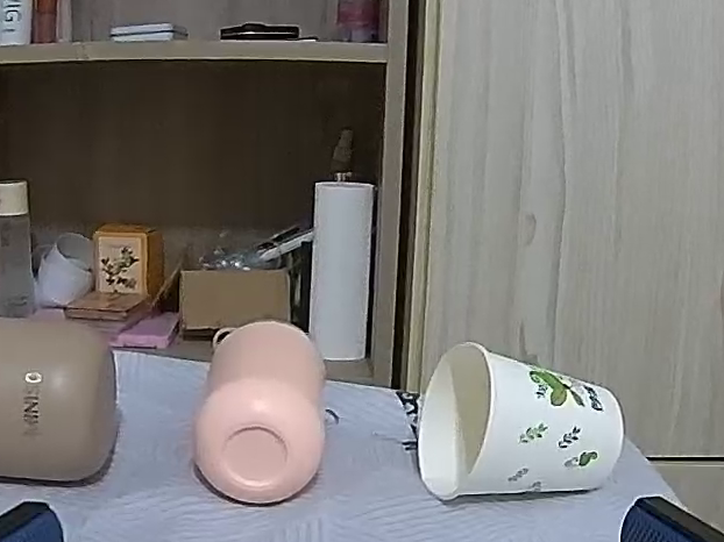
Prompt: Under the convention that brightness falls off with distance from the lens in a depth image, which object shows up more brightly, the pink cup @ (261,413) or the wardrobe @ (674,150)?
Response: The pink cup

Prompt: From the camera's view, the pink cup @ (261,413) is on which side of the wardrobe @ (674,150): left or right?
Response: Left

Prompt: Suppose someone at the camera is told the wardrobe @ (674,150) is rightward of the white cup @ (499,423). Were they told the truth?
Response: Yes

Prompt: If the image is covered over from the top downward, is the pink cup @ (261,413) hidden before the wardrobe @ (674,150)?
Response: No

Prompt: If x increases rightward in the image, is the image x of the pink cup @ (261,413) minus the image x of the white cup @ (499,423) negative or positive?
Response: Negative

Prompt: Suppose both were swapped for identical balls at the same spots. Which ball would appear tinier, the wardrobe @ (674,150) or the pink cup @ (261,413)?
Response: The wardrobe

